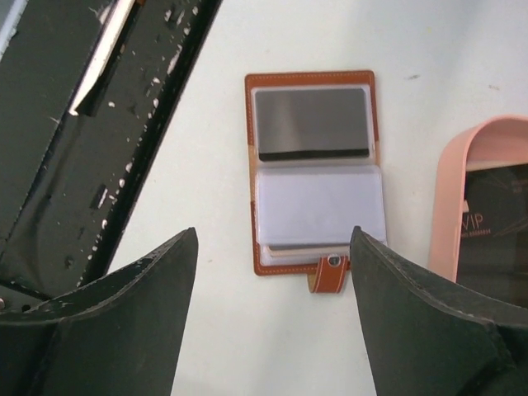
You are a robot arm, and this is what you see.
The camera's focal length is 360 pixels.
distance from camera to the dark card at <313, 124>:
10.8 in
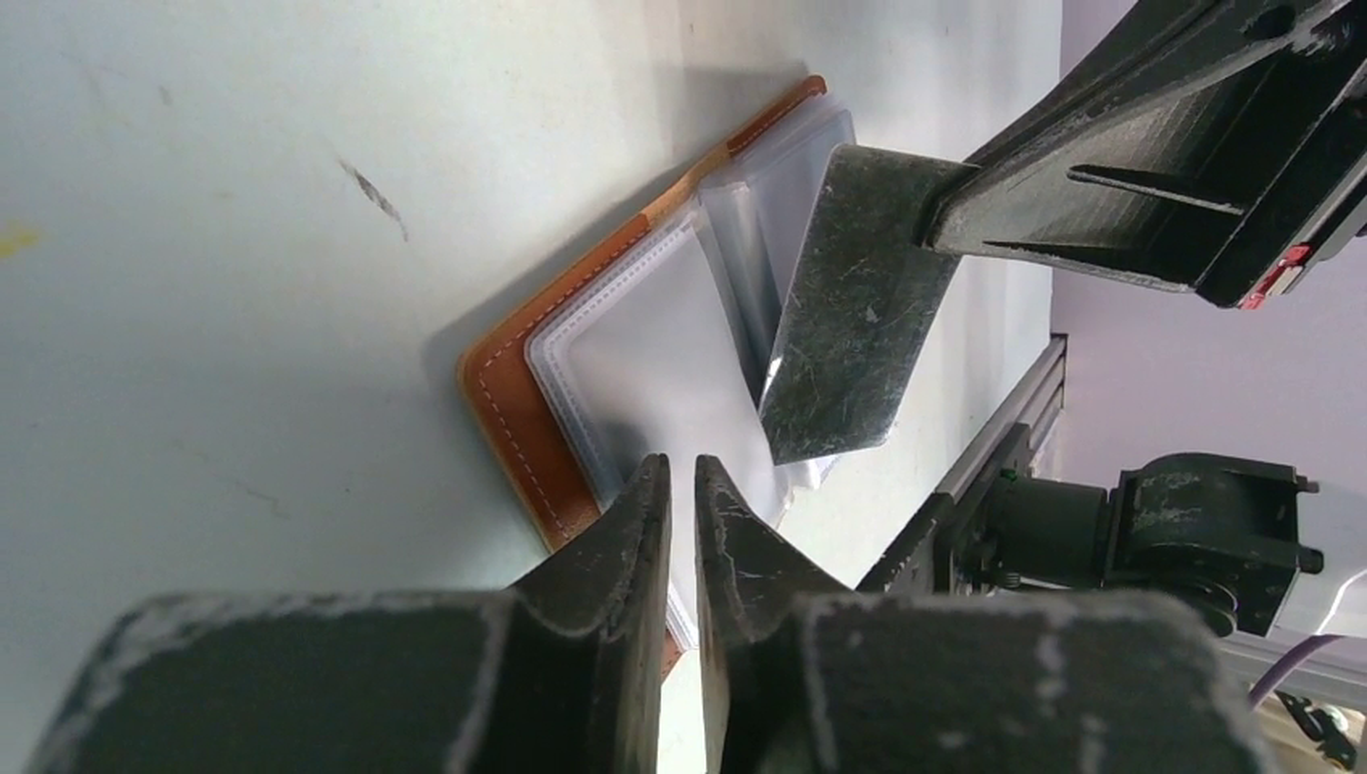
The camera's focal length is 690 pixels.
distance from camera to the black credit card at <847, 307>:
7.0 in
